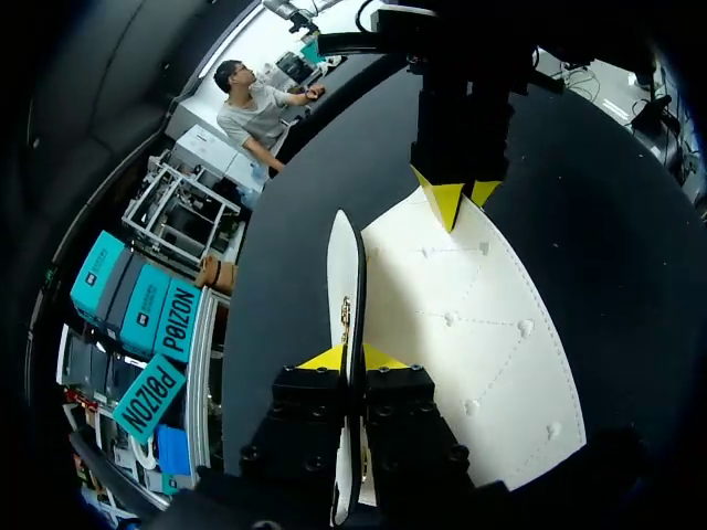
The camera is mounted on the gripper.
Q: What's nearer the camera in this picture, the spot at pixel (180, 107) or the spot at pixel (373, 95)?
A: Should be the spot at pixel (373, 95).
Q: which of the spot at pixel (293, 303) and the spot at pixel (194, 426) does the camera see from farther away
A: Probably the spot at pixel (194, 426).
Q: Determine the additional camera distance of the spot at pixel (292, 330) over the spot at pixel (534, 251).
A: Just about 147 millimetres.
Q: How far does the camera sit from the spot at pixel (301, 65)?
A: I'd estimate 2929 millimetres.
